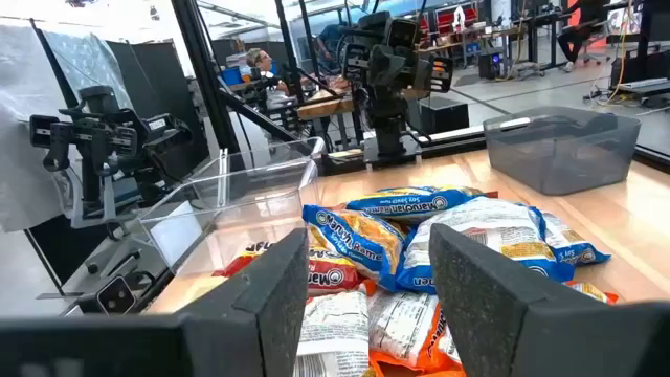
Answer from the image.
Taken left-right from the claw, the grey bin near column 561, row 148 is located 11.3 inches to the right.
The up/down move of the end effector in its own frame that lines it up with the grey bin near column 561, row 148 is 2.1 inches down.
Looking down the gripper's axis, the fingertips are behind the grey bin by 13.3 inches.
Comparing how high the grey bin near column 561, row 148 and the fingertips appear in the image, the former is higher.
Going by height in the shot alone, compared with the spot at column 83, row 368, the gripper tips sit higher.
